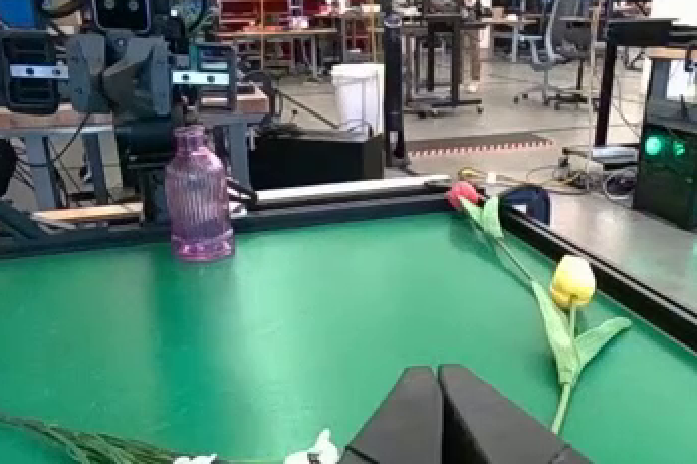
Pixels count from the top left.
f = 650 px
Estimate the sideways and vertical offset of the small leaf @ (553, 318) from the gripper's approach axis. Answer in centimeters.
To center the small leaf @ (553, 318) on the tool axis, the gripper moves 12.7 cm to the right and 12.8 cm down.
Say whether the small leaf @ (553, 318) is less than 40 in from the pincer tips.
Yes
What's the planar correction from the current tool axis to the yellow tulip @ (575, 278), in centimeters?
Go 15.6 cm to the right and 11.4 cm down.
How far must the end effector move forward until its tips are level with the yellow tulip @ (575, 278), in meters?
Roughly 0.388 m.
